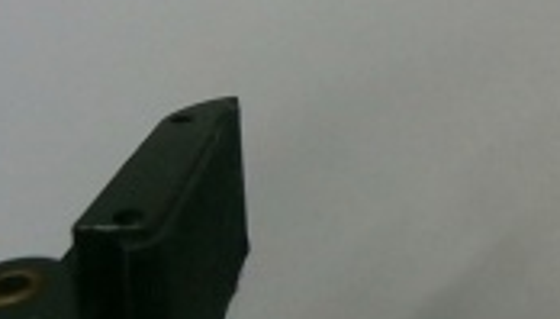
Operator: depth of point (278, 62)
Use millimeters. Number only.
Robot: 197
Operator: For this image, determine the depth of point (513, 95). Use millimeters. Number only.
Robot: 177
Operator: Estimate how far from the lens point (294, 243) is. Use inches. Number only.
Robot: 6.5
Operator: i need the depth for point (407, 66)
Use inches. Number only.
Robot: 7.4
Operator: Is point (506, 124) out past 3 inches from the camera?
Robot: yes
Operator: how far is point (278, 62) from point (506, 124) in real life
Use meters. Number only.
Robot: 0.065
